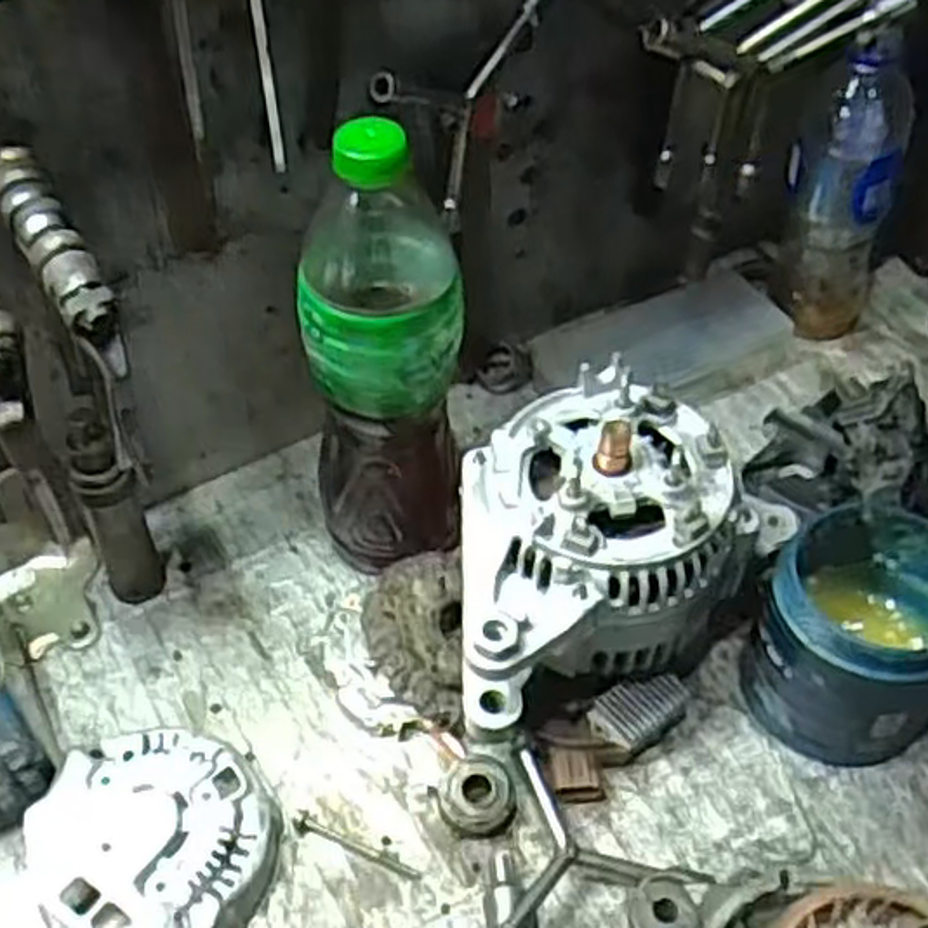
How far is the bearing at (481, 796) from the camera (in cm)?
54.0
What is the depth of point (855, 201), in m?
0.672
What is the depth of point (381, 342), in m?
0.517
